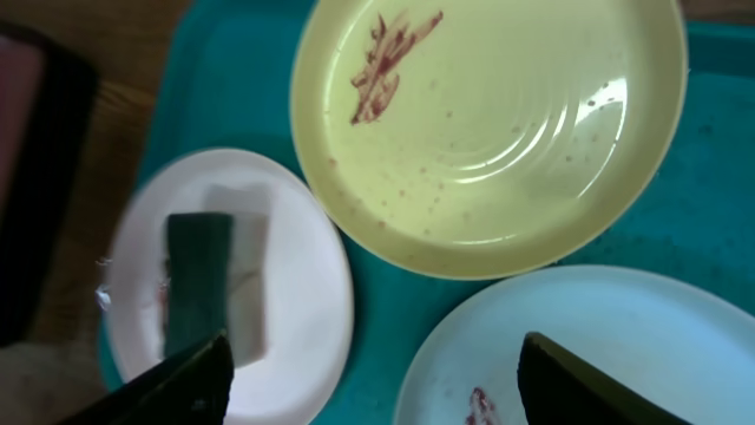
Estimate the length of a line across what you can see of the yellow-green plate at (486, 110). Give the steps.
True size ~ 18.5 cm
Edge pixels: (295, 139), (670, 139)
Size in the image = 670 - 295 = 375 px
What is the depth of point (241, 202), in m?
0.261
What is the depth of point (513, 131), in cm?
20.5
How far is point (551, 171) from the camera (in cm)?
19.8
